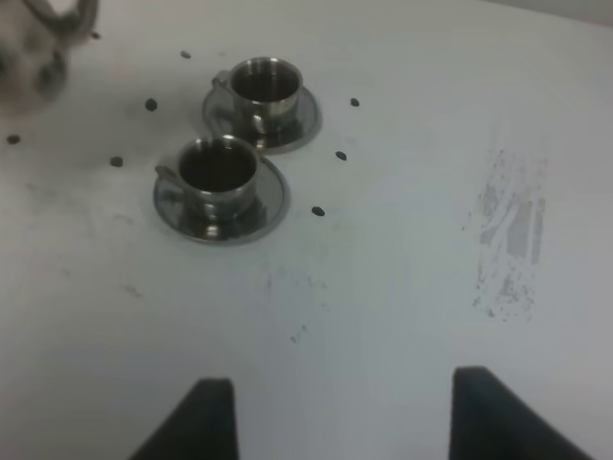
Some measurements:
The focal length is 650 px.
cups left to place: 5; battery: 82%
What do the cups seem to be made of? Shiny metal, likely steel
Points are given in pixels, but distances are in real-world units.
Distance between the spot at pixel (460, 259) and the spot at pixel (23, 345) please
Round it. 0.29 m
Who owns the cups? Can't tell from the photo
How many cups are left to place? There are 5 cups left to place.
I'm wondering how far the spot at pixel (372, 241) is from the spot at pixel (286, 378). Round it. 0.13 m
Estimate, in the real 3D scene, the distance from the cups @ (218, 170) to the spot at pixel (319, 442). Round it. 0.21 m
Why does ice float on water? Ice floats because it is less dense than liquid water.
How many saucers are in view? Two saucers
